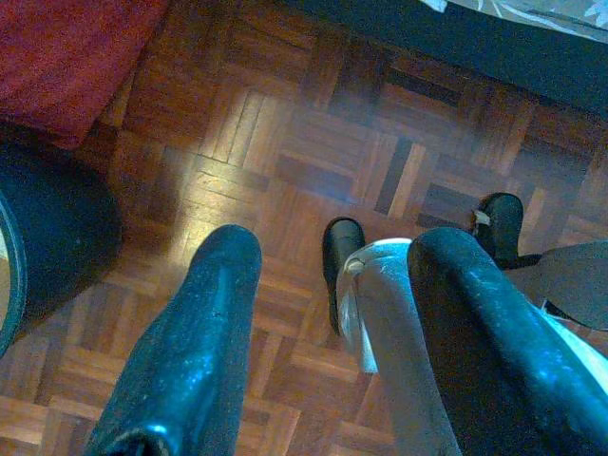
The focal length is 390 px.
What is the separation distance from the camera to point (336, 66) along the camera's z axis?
0.60 meters

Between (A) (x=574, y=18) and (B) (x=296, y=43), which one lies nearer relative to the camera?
(A) (x=574, y=18)

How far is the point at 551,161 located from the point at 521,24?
0.31 m

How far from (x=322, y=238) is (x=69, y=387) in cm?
51.4

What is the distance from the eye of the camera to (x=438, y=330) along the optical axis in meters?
0.09

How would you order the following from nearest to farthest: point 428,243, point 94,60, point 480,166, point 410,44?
point 428,243 < point 94,60 < point 410,44 < point 480,166

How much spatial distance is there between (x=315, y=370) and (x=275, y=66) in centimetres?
51.3

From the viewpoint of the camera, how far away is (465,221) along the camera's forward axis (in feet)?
2.10

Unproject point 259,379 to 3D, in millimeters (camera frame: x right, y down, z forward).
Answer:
(-82, 263, 675)

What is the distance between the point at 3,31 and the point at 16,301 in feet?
0.85

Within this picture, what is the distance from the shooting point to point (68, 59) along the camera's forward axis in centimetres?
44.8

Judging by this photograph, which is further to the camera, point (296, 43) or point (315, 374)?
point (315, 374)

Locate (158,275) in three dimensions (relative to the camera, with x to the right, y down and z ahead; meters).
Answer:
(-0.248, 0.075, 0.642)

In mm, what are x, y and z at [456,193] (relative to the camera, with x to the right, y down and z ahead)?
(249, -62, 633)

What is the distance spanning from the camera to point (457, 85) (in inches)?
24.00

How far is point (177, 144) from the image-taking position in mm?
609

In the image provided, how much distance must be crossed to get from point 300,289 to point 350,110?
304 millimetres

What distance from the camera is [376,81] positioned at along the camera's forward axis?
604 millimetres

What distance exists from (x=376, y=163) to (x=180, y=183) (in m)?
0.32

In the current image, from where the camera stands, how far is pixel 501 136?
2.044ft

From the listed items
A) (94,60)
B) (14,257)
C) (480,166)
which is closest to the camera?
(14,257)

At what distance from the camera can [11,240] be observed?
34.8cm

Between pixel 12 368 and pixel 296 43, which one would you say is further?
pixel 12 368
